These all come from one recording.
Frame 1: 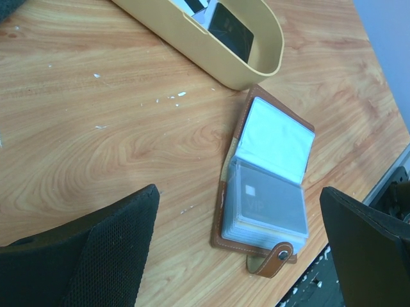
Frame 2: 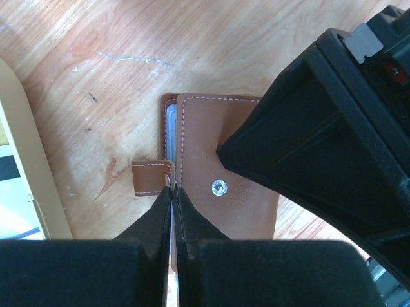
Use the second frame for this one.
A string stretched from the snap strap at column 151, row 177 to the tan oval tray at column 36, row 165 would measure 0.059 metres.
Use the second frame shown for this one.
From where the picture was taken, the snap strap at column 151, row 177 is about 0.158 metres away.
